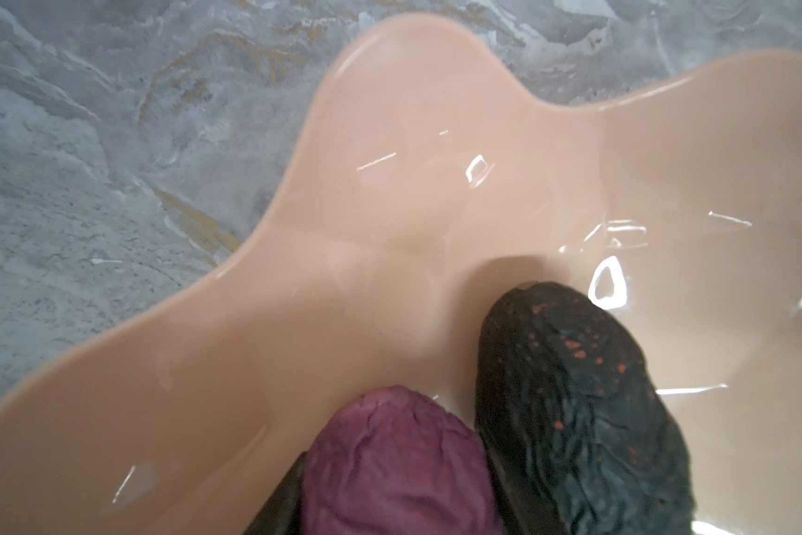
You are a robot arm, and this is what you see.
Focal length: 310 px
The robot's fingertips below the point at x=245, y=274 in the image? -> yes
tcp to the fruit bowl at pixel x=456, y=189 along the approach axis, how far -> 1.1 inches
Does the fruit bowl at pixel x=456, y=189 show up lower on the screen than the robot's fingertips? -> no
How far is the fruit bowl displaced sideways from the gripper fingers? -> 0.7 inches to the right
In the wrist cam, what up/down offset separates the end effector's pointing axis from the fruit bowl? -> 2.8 inches up
